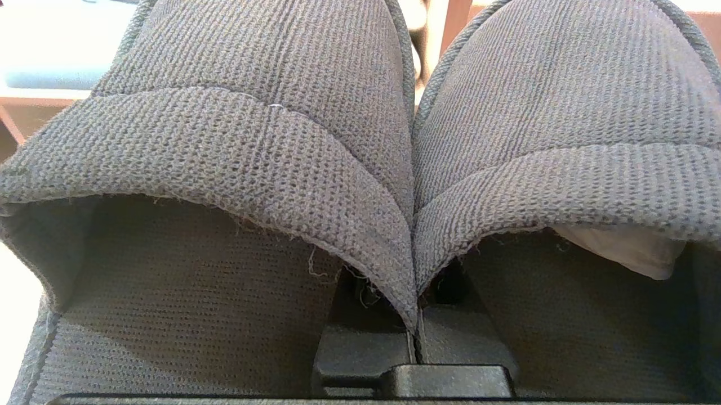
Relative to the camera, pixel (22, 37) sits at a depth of 60.6 cm.
